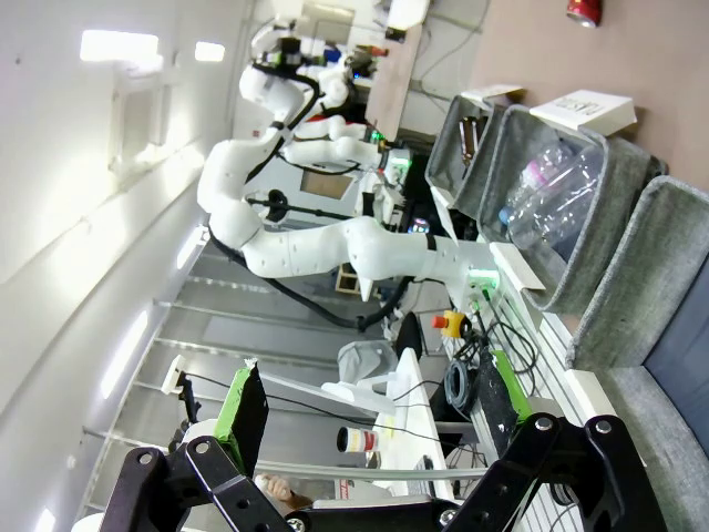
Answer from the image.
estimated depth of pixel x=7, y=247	4.8 feet
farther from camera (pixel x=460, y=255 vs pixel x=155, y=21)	pixel x=155, y=21
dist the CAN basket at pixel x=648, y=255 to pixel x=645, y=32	1.1 feet
